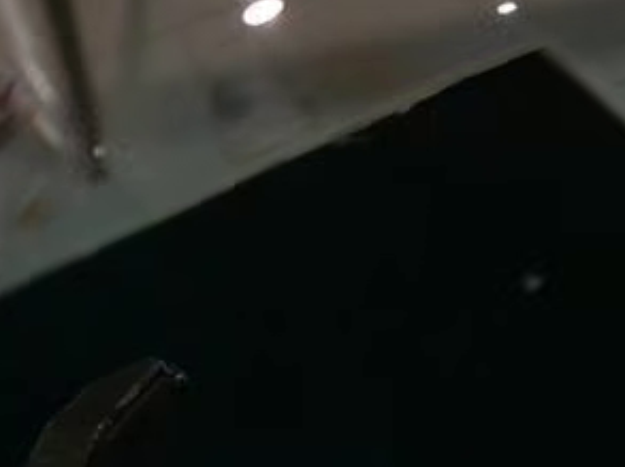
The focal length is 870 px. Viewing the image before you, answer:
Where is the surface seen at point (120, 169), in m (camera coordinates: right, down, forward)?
(-0.267, -0.088, 1.256)

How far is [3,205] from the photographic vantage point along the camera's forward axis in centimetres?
125.9

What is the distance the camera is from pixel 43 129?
1.358 meters

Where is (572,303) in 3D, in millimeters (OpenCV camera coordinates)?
(286, 78, 936)

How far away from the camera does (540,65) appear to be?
3.961 ft

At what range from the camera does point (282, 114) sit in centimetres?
125.7

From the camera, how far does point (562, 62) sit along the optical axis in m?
1.202

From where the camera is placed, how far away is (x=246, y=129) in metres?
1.253

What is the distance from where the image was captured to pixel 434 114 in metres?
1.186

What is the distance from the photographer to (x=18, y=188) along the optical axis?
127.7 cm

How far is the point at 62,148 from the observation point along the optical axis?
131.5 cm
